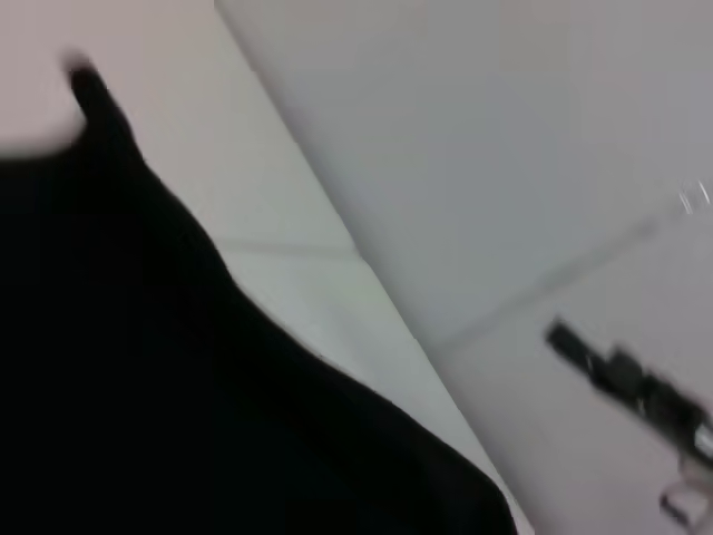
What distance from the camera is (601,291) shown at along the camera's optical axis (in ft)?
2.57

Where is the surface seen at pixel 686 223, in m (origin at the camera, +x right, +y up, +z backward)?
(0.369, 0.052, -0.748)

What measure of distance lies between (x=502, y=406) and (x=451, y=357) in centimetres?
8.4

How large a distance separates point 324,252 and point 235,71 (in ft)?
0.94

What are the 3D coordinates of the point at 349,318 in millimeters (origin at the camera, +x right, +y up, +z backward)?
(1, -50, -725)

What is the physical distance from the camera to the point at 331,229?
840mm

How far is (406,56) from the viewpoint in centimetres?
88.4

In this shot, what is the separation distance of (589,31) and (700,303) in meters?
0.33

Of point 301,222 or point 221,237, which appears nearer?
point 221,237

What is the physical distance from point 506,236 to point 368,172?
0.20 metres

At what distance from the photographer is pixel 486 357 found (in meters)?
0.83

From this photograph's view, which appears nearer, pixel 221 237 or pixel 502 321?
pixel 221 237

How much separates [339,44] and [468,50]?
0.18 meters

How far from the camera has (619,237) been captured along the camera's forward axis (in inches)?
30.52

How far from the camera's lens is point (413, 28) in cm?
88.1

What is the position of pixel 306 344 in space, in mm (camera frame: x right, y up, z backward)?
(-38, -67, -612)

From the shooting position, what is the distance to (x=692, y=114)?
74.9 cm

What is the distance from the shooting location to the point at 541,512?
31.54 inches

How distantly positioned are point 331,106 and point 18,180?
1.819 ft

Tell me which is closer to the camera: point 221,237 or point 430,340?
point 221,237

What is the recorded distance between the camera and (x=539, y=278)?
81.0 centimetres
